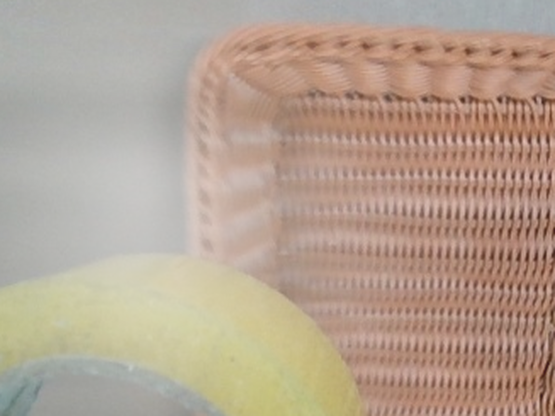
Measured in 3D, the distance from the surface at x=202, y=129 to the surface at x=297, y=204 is 75 mm.
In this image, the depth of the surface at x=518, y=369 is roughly 379 mm.
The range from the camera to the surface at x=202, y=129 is 317 mm.
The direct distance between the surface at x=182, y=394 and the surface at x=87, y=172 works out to 269 mm.
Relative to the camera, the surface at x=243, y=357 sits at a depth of 121 mm.
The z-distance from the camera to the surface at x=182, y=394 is 123 mm.
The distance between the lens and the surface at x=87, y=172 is 374 mm.
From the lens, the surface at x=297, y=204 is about 365 mm away.
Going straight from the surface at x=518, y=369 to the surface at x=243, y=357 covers 308 mm.
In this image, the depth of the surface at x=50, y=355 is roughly 125 mm.
